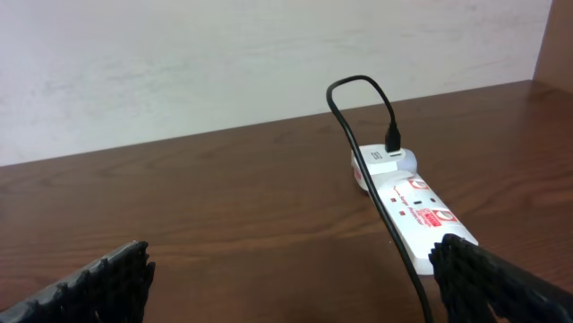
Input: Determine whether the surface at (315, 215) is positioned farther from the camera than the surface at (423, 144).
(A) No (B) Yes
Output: A
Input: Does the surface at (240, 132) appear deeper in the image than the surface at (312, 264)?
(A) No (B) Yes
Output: B
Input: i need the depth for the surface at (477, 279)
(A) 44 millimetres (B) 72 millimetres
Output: B
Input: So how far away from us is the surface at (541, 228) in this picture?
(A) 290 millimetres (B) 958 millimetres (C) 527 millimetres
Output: A
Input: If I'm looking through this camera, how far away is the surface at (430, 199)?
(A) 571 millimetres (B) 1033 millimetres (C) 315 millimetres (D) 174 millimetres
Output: C
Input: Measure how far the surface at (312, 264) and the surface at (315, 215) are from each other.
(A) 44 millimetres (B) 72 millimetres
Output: B
